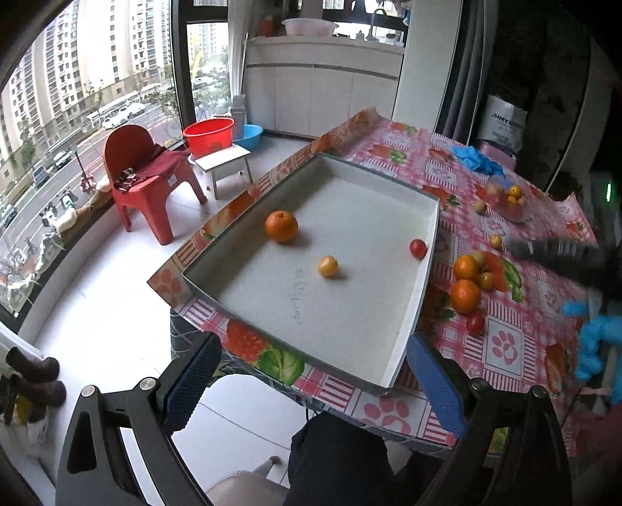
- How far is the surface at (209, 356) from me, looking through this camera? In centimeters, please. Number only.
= 9.0
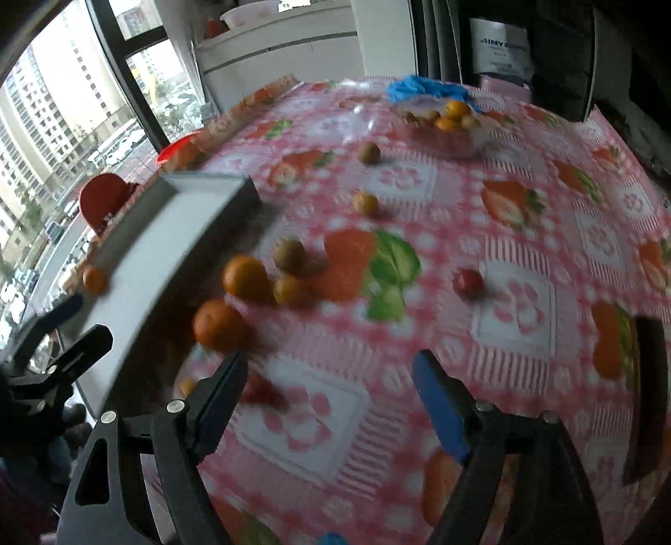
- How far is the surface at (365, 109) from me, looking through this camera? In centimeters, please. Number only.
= 37.3
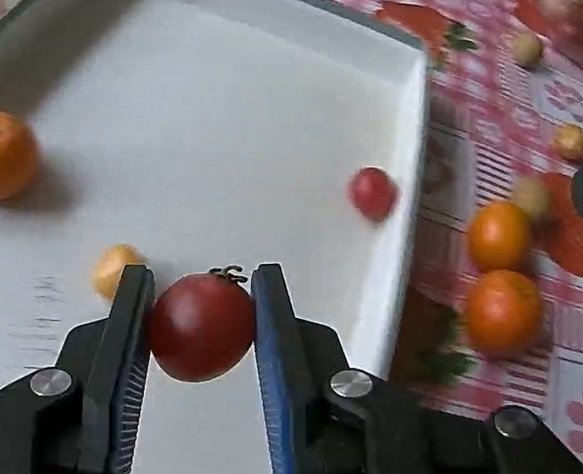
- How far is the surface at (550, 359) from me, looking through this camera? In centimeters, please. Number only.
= 24.7
